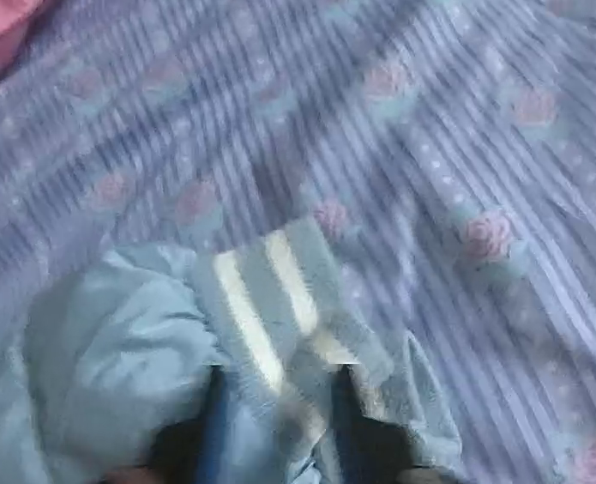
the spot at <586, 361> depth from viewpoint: 15.3 centimeters
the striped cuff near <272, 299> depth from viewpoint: 14.7 centimeters
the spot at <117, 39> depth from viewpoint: 28.6 centimeters
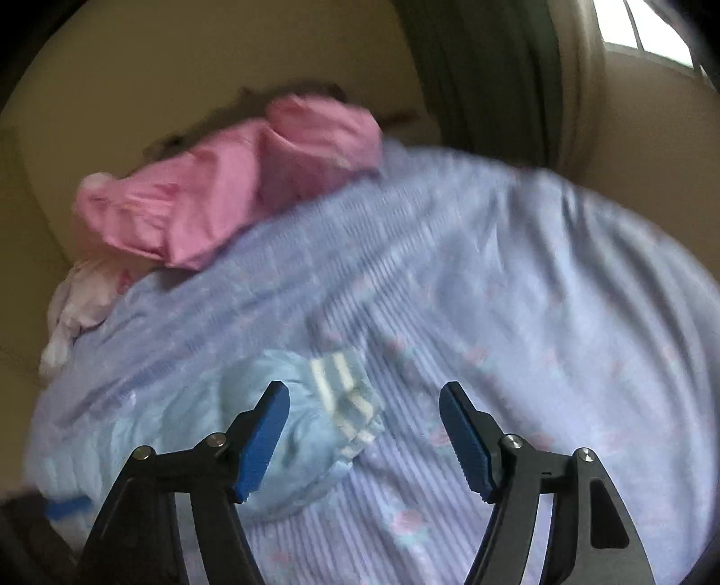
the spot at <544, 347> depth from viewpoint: 19.1 centimeters
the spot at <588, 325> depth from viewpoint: 18.7 centimeters
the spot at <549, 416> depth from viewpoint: 15.4 centimeters
